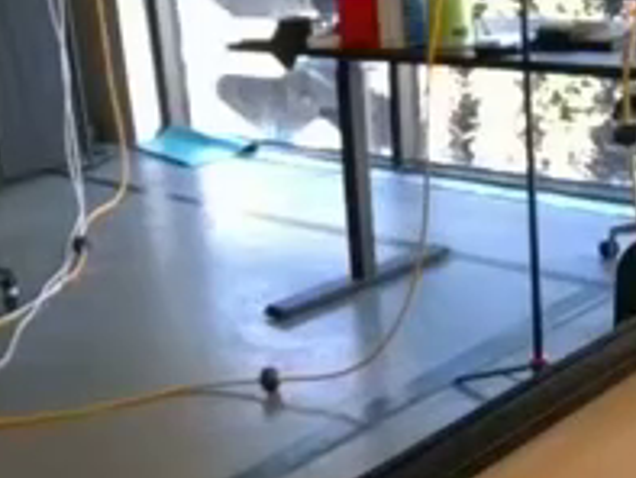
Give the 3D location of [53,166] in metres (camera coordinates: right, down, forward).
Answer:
(-1.060, -0.283, 4.392)

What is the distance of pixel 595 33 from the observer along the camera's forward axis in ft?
7.676

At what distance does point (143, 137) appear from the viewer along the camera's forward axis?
496.0 cm

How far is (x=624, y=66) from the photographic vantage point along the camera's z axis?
2.105m

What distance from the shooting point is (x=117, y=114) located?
15.871 ft

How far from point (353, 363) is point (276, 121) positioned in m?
2.139

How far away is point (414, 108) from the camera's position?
159.00 inches

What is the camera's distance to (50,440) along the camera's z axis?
2.371 meters

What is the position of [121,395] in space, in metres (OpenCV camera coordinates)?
(-0.475, 0.384, 2.569)

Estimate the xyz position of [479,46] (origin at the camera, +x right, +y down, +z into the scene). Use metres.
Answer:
(0.352, -0.410, 2.291)

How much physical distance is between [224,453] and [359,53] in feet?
3.184

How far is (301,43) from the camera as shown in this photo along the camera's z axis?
8.660ft

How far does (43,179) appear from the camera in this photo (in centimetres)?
451.9

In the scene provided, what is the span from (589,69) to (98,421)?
134.2 centimetres

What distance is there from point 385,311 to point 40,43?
6.661ft

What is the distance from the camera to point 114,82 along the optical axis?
4.815 meters

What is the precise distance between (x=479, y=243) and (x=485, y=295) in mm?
419
